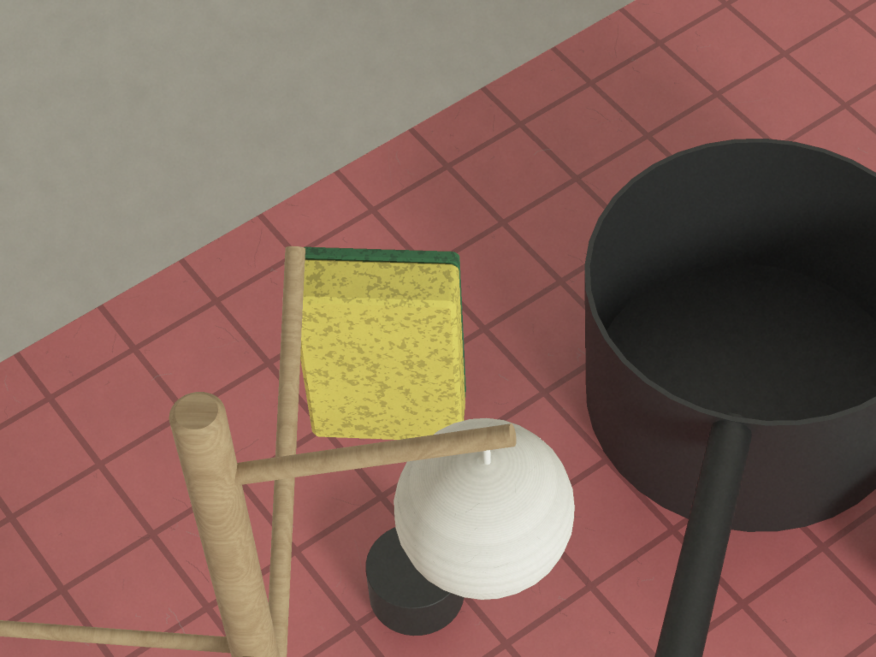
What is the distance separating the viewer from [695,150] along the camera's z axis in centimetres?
117.3

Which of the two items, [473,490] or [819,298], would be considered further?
[819,298]

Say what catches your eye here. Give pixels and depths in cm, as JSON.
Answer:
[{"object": "ball", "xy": [486, 515], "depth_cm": 60.8}, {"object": "pot", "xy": [743, 333], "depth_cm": 123.1}]

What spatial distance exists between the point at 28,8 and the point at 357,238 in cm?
149.9

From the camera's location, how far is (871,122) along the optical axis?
1.332 metres

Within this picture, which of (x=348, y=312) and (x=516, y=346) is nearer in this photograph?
(x=348, y=312)

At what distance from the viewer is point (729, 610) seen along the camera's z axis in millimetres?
1125

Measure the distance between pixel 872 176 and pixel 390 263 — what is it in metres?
0.427

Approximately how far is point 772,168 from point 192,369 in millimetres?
370

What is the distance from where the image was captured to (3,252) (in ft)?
7.939

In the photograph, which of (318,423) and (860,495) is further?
(860,495)

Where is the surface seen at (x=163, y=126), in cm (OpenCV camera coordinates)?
(-34.3, -25.3, 253.0)

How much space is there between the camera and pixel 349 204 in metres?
1.308

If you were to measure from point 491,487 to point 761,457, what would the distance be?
0.502 m

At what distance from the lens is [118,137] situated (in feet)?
8.273

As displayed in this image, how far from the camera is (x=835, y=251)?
4.015ft

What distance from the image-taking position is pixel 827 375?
47.65 inches

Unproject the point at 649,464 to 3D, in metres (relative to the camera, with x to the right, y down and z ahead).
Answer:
(0.119, 0.076, 1.140)
